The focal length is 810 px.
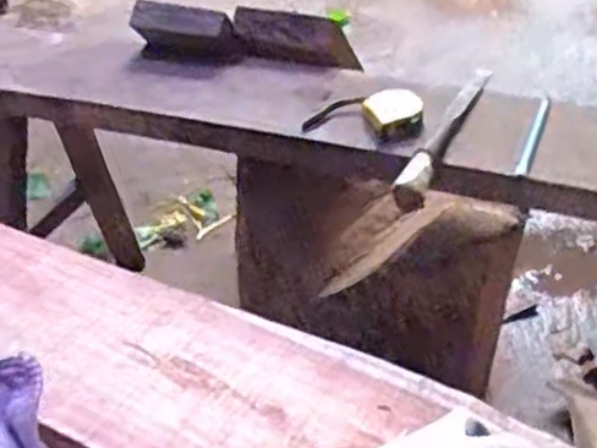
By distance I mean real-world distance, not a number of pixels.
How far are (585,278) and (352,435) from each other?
3.166 feet

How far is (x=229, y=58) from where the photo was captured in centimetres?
99.5

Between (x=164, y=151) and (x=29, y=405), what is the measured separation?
1.323 metres

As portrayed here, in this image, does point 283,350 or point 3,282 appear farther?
point 3,282

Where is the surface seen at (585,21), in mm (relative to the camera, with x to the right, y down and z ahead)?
(773, -545, 2164)

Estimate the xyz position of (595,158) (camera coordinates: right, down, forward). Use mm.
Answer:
(280, -62, 758)

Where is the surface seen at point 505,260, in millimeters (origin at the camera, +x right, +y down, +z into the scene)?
(236, 41, 919)

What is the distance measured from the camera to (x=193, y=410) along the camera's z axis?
508 mm

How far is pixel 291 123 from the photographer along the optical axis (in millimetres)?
850

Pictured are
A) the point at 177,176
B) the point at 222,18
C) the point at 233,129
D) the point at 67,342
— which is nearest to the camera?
the point at 67,342

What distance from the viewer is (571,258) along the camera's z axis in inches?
54.16

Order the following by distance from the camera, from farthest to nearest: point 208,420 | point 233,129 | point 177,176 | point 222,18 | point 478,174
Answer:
point 177,176
point 222,18
point 233,129
point 478,174
point 208,420

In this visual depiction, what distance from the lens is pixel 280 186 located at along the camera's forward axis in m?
0.866

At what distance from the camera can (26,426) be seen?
0.365 metres

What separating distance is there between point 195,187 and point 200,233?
0.676 feet

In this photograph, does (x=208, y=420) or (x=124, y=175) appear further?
(x=124, y=175)

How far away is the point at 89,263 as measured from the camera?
24.92 inches

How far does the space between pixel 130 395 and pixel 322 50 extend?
580mm

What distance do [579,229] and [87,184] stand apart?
83.4 cm

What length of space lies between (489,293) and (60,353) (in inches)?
21.35

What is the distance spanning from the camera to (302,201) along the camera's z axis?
0.873 meters

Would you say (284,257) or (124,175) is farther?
(124,175)

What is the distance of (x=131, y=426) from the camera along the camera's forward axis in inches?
19.78
